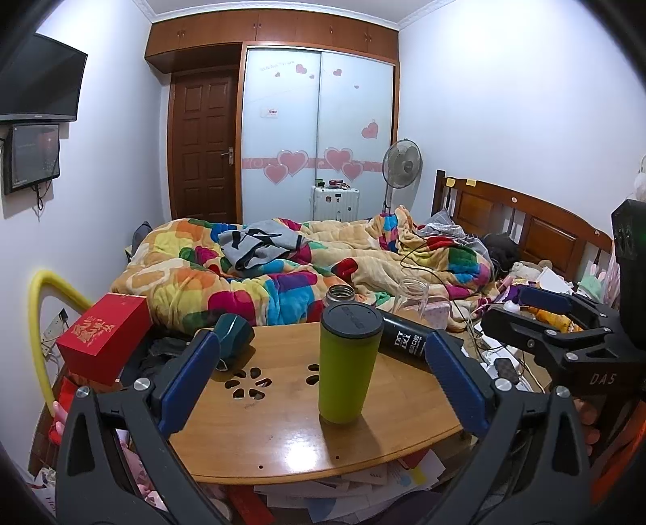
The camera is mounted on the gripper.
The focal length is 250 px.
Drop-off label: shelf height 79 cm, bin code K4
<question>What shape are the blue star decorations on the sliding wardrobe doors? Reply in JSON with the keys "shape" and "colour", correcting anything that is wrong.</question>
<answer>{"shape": "heart", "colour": "pink"}</answer>
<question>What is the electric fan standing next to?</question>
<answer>The fan is standing next to the sliding wardrobe doors.</answer>
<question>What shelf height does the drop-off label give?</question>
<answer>79 cm</answer>
<question>Camera distance of the surface at (157, 120)? I need it in centimetres. Leave out the unit.</question>
<answer>201.7</answer>
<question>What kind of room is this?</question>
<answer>It is a cluttered bedroom with a bed and a small wooden table.</answer>
<question>the spot at (349, 362) further than 46cm from cam
Return a boolean.</question>
<answer>False</answer>
